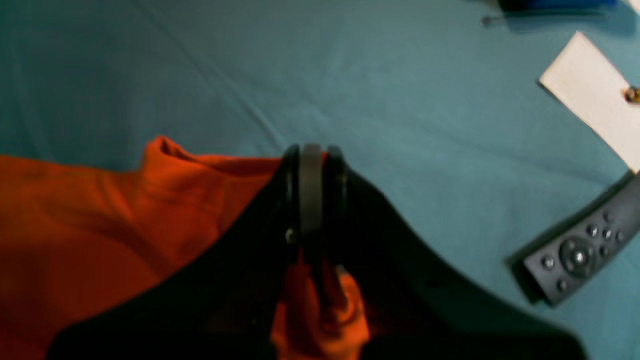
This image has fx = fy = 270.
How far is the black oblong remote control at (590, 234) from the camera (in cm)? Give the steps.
Real size ≈ 3.7 cm
Opposite edges: (580, 220), (610, 261)
Size in pixels = sqrt((610 - 580)^2 + (261 - 220)^2) = 51 px
Distance = focal length * real size / size in pixels = 270 * 3.7 / 51 = 19.6 cm
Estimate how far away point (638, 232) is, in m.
0.22
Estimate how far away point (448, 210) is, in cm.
21.4
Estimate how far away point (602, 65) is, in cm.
24.8
